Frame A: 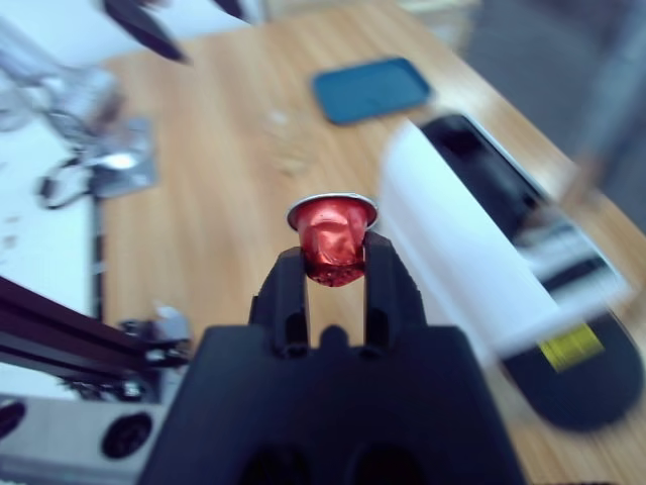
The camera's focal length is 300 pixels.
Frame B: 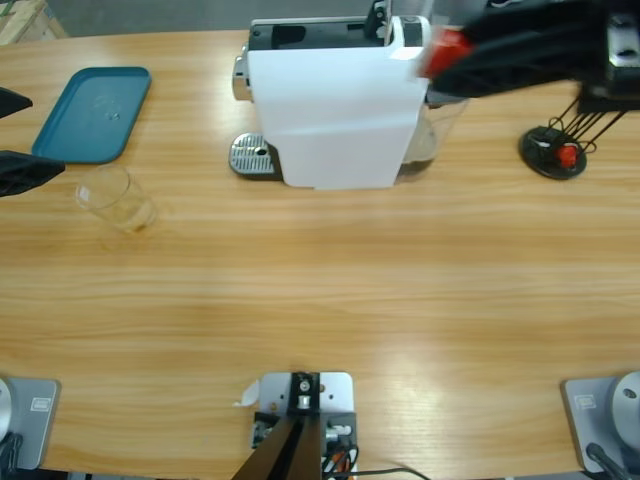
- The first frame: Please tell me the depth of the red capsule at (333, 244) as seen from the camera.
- 4.2 inches.
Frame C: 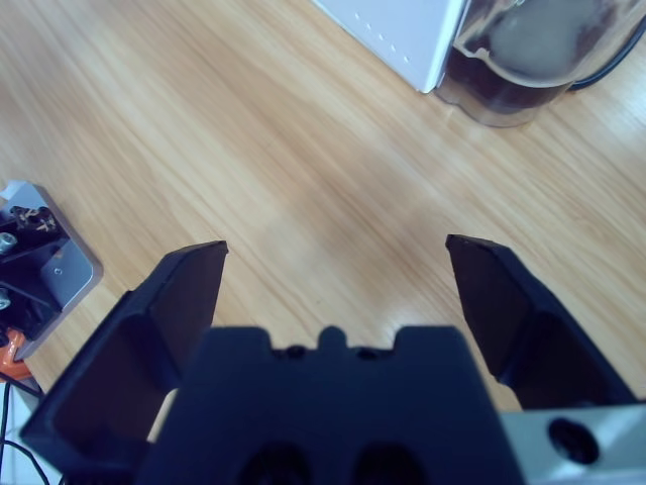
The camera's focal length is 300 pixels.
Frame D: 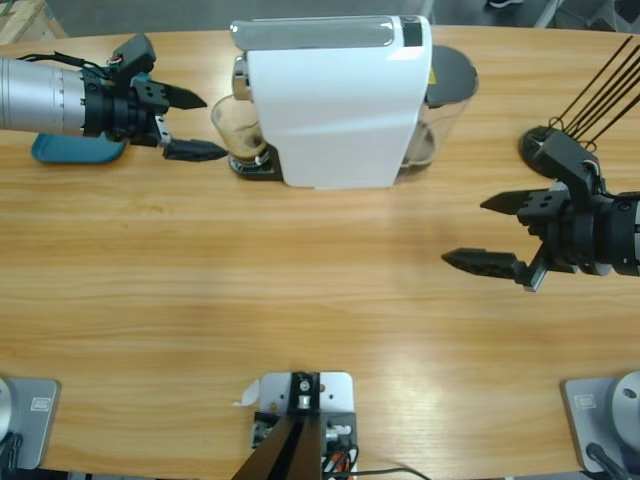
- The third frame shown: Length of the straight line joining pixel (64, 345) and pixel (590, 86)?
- 17.5 inches.
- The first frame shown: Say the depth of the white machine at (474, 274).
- 8.7 inches.
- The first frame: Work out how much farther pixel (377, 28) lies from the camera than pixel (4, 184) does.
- 8.1 inches.
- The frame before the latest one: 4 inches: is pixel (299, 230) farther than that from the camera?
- Yes.
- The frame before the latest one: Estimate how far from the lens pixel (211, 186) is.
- 9.2 inches.
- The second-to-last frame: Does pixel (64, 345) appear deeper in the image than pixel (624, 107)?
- Yes.
